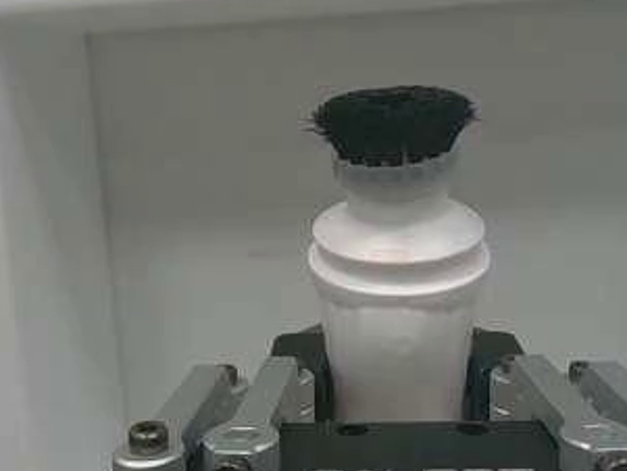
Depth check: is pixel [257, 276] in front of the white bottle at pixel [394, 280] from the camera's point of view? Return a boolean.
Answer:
False
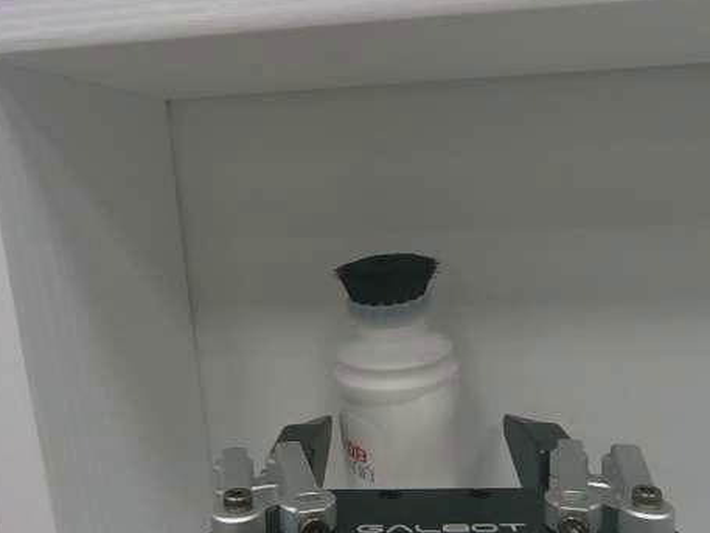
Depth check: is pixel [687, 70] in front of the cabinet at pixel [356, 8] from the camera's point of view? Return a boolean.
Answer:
False
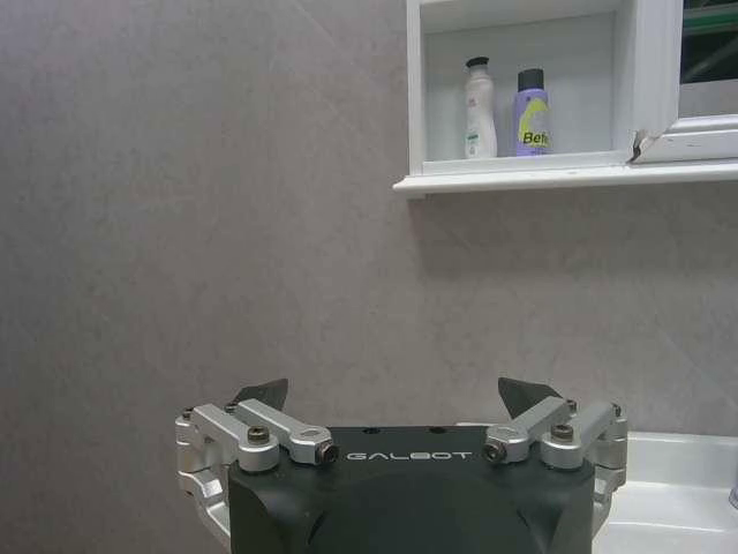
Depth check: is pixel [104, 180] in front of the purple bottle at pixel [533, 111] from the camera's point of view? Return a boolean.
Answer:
False
